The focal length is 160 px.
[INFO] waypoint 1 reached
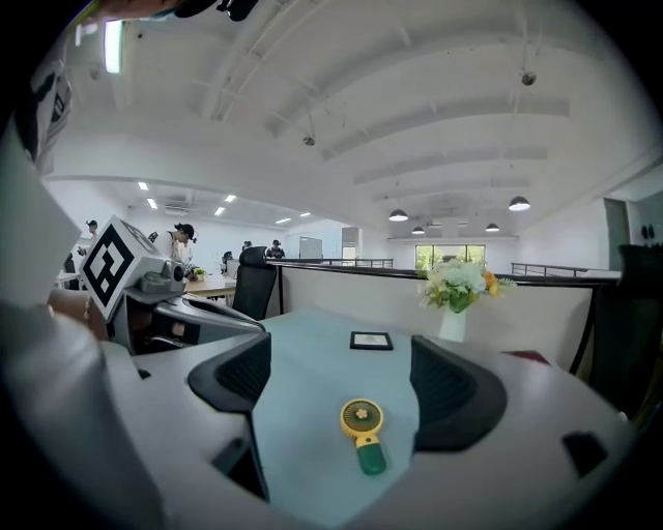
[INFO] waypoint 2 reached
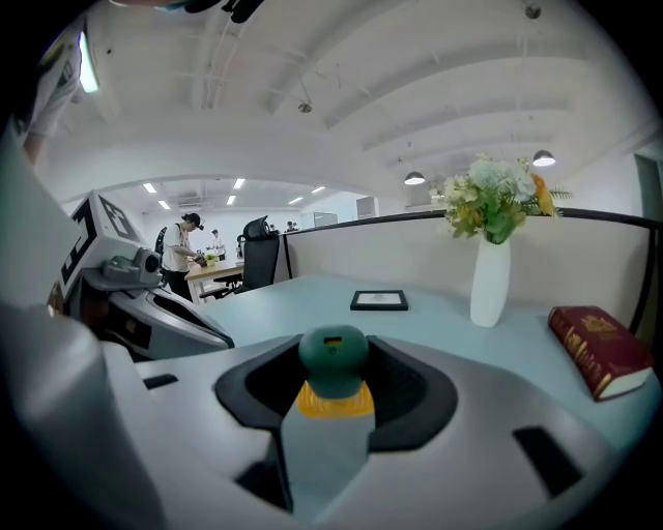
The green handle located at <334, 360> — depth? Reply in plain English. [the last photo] 7.9 centimetres, roughly.
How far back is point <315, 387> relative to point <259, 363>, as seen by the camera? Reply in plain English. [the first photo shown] Roughly 25.5 centimetres.
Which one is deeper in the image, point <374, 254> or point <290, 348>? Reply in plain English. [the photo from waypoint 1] Point <374, 254> is deeper.
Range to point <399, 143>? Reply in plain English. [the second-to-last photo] Maybe 290.6 centimetres.
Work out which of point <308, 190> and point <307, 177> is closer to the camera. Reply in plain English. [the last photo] Point <307, 177> is closest.
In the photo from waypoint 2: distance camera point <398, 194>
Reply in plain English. Close to 577.1 centimetres.
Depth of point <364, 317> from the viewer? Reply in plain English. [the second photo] Close to 36.8 centimetres.
